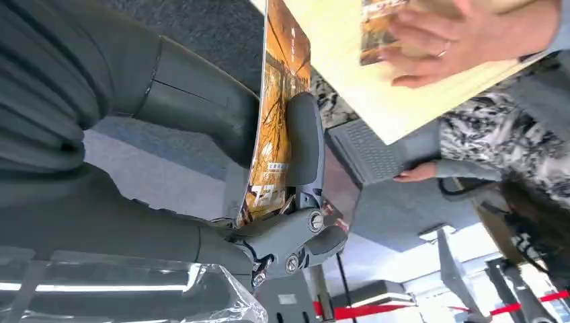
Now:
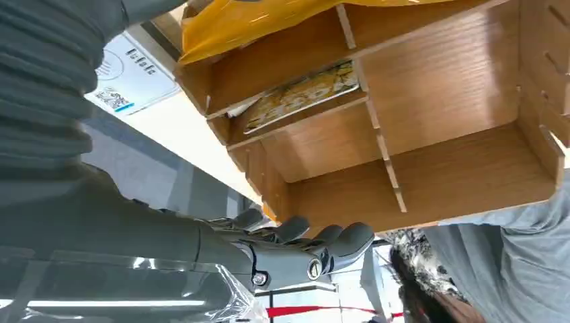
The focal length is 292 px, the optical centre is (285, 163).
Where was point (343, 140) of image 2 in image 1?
out of view
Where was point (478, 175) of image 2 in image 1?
out of view
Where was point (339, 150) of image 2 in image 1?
out of view
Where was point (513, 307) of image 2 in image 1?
out of view
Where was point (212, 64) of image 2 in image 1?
out of view
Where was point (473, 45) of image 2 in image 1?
out of view
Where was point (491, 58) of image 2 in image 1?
out of view
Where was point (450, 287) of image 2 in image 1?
out of view
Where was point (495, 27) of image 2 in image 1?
out of view
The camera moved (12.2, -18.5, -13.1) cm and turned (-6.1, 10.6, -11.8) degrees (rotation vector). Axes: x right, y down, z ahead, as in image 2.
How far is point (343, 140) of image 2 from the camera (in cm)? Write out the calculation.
In image 1: out of view, so can't triangulate
Depth: about 23.6 cm
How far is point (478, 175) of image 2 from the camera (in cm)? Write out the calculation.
In image 1: out of view, so can't triangulate
Depth: about 20.9 cm
